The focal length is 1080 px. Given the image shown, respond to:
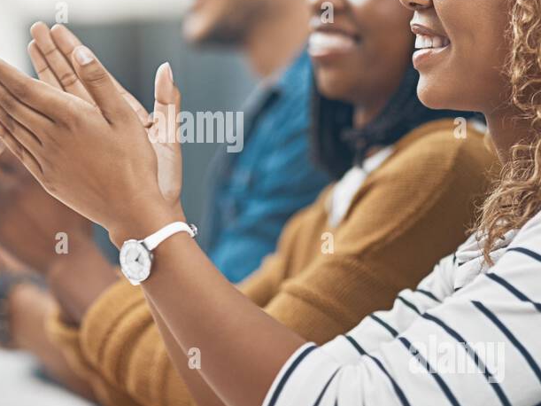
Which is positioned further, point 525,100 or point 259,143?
point 259,143

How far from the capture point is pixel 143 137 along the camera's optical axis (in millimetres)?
1005

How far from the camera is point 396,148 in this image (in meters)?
1.40

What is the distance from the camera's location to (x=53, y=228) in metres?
1.49

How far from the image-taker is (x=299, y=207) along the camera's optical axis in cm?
174

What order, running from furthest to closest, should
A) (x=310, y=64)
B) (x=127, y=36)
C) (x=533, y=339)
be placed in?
(x=127, y=36) > (x=310, y=64) > (x=533, y=339)

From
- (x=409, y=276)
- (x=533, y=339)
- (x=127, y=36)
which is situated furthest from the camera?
(x=127, y=36)

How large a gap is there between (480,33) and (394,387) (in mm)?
386

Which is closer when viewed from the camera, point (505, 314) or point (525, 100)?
point (505, 314)

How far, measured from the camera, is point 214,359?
3.13ft

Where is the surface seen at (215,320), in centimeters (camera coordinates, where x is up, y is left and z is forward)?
(-10, 5, 95)

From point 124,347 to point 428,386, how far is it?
1.77 ft

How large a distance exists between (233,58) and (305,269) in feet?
4.91

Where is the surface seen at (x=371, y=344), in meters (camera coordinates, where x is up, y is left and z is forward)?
(-0.15, -0.10, 1.14)

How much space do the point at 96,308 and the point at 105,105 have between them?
43 cm

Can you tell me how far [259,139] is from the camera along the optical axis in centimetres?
187

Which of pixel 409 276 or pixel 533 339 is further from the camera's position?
pixel 409 276

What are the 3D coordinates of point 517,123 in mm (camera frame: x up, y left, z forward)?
(81, -250, 1117)

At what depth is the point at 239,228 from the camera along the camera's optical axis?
1.79 m

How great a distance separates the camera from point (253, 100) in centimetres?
197

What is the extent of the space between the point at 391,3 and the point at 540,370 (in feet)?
2.26

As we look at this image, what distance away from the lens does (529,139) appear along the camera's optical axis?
1.11 m

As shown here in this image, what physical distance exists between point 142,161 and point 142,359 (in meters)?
0.41
